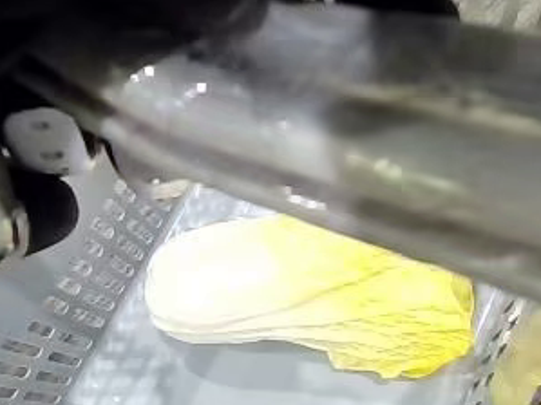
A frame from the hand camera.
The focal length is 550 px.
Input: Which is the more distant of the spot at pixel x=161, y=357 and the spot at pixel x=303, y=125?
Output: the spot at pixel x=161, y=357
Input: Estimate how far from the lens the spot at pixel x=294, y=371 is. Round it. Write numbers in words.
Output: thirty-two centimetres
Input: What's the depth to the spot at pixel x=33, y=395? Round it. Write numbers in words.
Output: thirty-one centimetres
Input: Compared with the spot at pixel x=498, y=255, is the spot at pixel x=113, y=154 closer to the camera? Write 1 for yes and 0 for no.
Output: 0
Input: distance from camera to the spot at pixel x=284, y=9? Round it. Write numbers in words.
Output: seven centimetres
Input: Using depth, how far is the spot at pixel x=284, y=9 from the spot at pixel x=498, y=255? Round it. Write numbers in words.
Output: four centimetres
